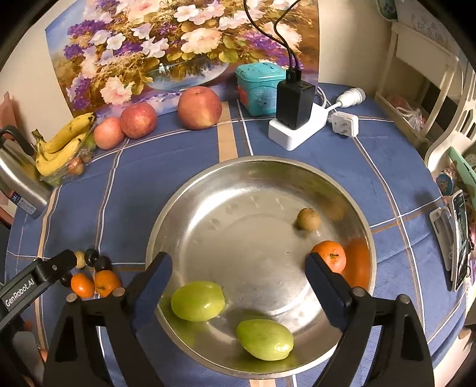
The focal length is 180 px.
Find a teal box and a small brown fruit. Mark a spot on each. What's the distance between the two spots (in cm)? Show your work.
Teal box: at (258, 79), depth ≈ 23.2 cm
Small brown fruit: at (308, 221), depth ≈ 18.1 cm
Gap across the image ≈ 21.3 cm
Depth gap = 23.2 - 18.1 = 5.1 cm
Total distance = √(gap across the image² + depth gap²) = √(21.3² + 5.1²) = 21.9 cm
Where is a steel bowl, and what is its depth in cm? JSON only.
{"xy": [227, 229], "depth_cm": 20.4}
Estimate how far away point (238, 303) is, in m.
0.164
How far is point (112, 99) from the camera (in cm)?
27.7
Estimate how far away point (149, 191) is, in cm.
23.7
